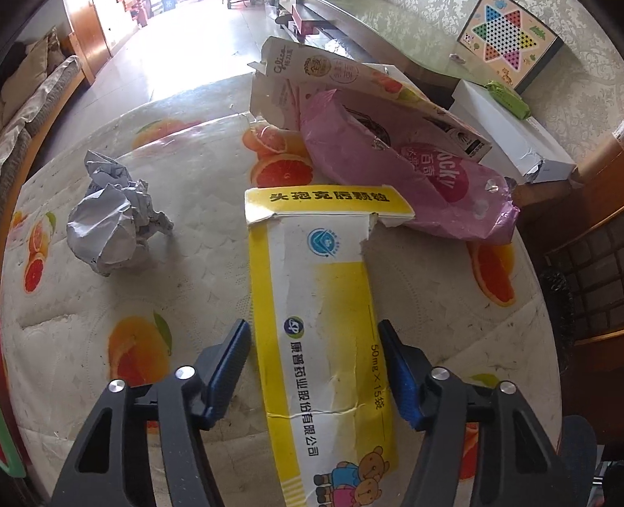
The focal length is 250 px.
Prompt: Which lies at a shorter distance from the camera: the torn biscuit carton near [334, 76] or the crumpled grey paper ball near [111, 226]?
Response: the crumpled grey paper ball

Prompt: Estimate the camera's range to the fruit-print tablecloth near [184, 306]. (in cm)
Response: approx. 12.0 cm

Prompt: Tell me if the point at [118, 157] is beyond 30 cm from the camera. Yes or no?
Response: no

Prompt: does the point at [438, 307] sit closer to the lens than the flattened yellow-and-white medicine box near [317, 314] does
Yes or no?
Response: no

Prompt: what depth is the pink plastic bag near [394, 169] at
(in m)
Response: approx. 0.124 m

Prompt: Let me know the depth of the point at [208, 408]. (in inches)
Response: approx. 2.4 in

